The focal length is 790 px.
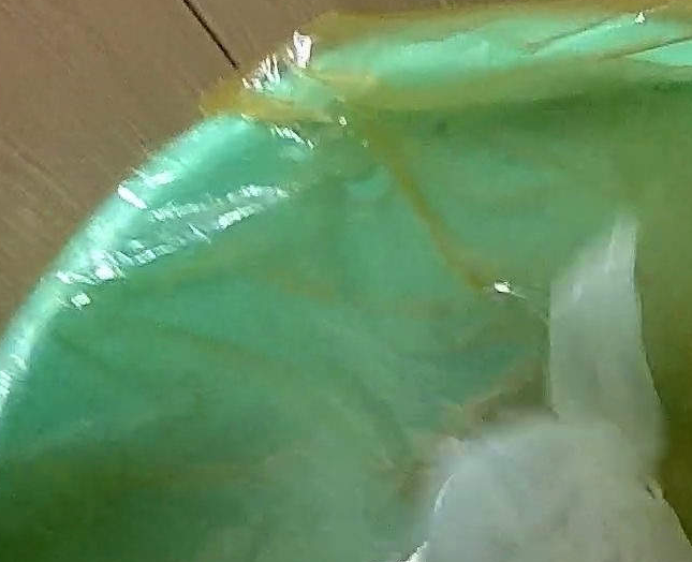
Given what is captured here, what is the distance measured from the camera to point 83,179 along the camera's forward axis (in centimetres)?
24.9

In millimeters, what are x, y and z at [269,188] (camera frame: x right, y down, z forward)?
(-23, -28, 238)

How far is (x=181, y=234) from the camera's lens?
0.803ft

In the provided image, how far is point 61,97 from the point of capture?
22.9 cm

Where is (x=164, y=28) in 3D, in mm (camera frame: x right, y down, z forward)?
(-58, -81, 241)

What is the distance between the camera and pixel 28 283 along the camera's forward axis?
0.833 feet

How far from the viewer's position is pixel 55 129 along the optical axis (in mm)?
234

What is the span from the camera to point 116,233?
0.247 metres

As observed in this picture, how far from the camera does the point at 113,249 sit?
24.7 cm

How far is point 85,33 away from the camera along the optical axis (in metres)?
0.224

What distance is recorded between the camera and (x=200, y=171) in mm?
240
